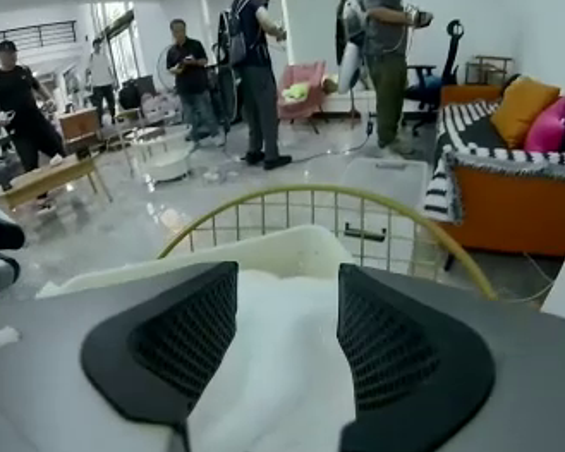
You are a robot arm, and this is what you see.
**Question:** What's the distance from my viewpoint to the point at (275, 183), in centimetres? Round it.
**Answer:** Somewhere near 202 centimetres.

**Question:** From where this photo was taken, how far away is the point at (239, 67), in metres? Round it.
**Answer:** It's 1.69 metres away.

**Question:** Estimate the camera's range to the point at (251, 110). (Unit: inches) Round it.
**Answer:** Close to 78 inches.

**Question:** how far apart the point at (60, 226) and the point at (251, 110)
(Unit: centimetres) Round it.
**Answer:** My estimate is 187 centimetres.

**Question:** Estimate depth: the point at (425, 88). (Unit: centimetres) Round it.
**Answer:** The depth is 205 centimetres.

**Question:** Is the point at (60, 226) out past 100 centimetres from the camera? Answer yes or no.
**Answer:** Yes

